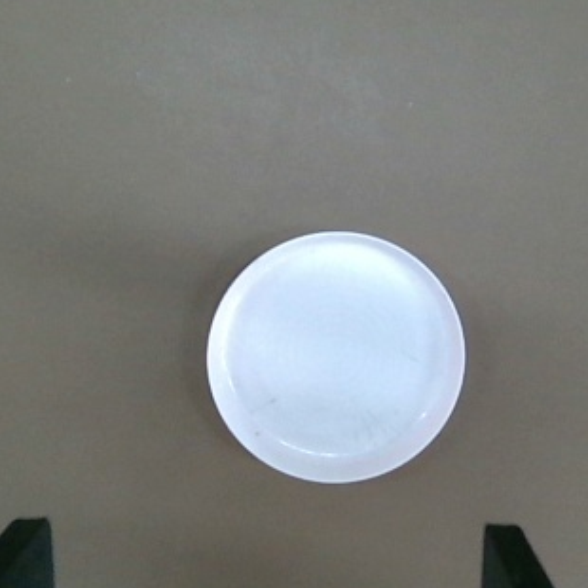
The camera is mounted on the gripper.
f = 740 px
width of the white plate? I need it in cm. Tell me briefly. 18.6 centimetres wide.
